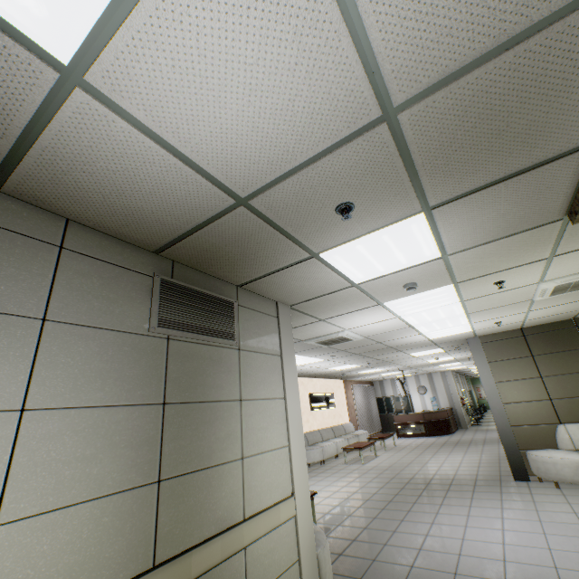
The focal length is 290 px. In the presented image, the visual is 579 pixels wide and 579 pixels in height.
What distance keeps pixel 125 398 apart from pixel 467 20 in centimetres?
263

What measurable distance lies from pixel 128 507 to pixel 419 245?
2995 millimetres

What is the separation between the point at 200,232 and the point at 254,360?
4.99 feet

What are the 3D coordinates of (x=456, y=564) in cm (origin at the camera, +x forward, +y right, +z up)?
(362, 209, -343)

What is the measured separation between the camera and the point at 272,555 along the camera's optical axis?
255 centimetres

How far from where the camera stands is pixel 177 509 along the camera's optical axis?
6.53ft

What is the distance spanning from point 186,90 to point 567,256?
4267 millimetres

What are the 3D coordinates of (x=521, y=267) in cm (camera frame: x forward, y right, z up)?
(353, 283, 27)

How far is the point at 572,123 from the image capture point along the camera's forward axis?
1628mm

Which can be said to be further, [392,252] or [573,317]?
[573,317]

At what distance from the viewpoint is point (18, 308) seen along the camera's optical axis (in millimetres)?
1601

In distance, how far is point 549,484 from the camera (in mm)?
6090

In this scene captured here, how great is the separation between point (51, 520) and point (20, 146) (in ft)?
6.18

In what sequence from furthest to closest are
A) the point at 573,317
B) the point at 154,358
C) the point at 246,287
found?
1. the point at 573,317
2. the point at 246,287
3. the point at 154,358

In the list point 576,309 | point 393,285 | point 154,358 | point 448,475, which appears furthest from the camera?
point 448,475

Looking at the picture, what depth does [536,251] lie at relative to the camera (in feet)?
10.4

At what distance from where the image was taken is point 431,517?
16.7ft

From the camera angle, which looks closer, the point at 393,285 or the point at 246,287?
the point at 246,287

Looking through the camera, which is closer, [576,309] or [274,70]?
[274,70]

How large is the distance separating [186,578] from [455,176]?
10.3 ft

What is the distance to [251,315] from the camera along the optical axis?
330cm

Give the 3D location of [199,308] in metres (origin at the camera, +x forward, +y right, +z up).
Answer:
(2.65, -0.82, -0.17)

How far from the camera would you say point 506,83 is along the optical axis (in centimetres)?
138
